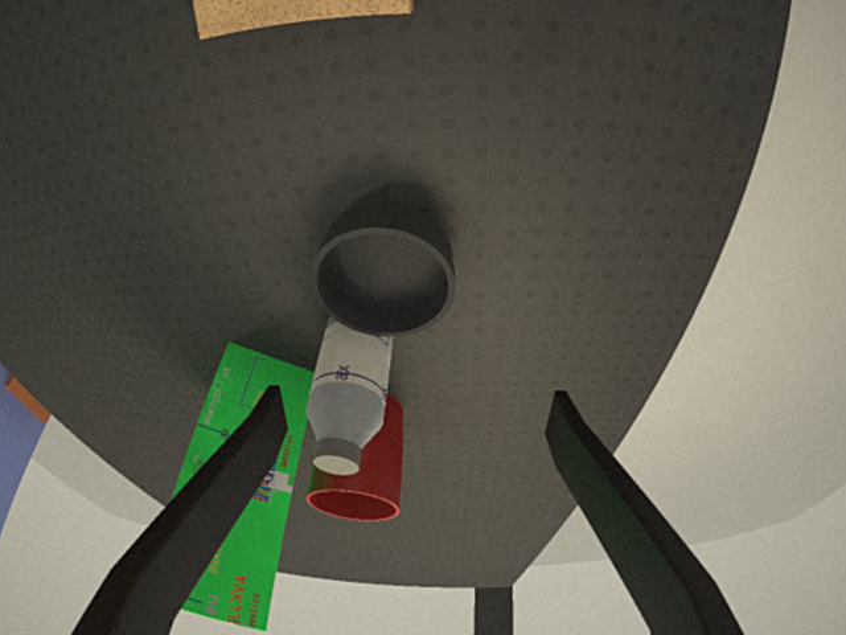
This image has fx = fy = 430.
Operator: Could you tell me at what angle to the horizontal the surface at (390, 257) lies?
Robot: 0°
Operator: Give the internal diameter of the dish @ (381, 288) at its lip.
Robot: 8.5 cm
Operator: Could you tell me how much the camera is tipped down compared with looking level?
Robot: 44°
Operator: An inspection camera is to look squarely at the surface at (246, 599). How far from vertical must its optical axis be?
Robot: 90°
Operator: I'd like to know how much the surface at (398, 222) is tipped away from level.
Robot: 89°
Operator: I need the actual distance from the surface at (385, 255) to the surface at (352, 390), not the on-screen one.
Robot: 9.1 cm
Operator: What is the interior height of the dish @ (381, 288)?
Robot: 2.3 cm
